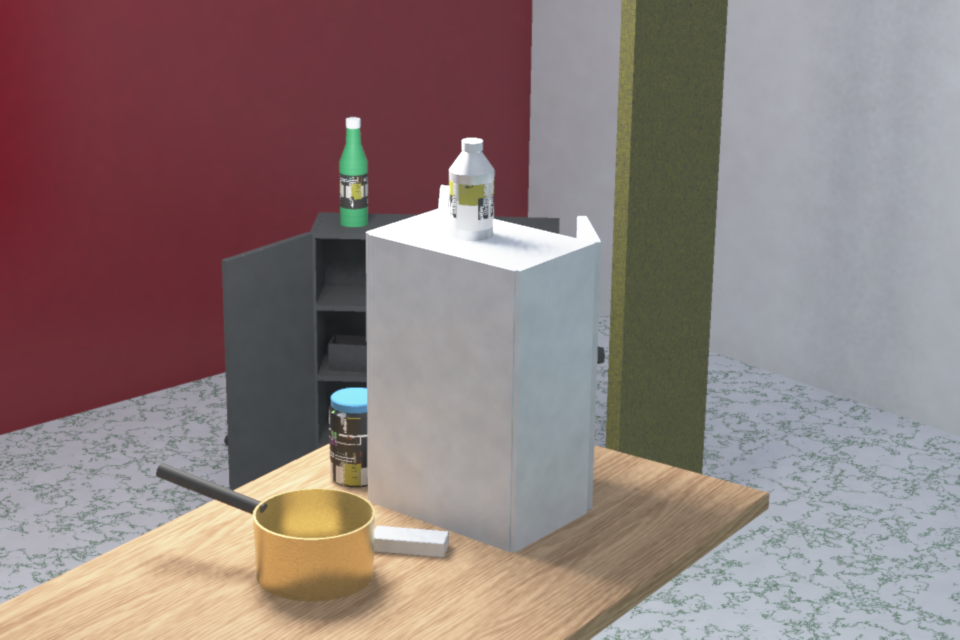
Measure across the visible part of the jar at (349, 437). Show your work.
True size: about 6.0 cm
Opposite edges: (329, 438), (366, 437)
Apparent size = sqrt((366 - 329)^2 + (438 - 437)^2) = 37 px
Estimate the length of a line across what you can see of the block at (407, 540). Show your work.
True size: about 10.8 cm
Opposite edges: (374, 538), (448, 544)
Apparent size = sqrt((448 - 374)^2 + (544 - 538)^2) = 74 px
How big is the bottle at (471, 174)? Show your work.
True size: about 14.7 cm
Opposite edges: (471, 138), (471, 240)
Apparent size = 240 - 138 = 102 px
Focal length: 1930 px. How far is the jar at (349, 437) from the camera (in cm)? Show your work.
Depth = focal length * true size / apparent size = 1930 * 6.0 / 37 = 313.0 cm
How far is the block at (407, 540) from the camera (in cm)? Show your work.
Depth = focal length * true size / apparent size = 1930 * 10.8 / 74 = 281.7 cm
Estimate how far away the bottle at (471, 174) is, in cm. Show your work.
Depth = focal length * true size / apparent size = 1930 * 14.7 / 102 = 278.1 cm
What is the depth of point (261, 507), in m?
2.717
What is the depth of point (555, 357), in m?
2.772
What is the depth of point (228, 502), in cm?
273.3
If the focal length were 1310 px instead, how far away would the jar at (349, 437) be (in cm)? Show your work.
Depth = focal length * true size / apparent size = 1310 * 6.0 / 37 = 212.4 cm
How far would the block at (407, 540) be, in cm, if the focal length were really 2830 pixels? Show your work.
Depth = focal length * true size / apparent size = 2830 * 10.8 / 74 = 413.0 cm
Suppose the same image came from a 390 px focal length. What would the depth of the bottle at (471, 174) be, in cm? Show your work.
Depth = focal length * true size / apparent size = 390 * 14.7 / 102 = 56.2 cm
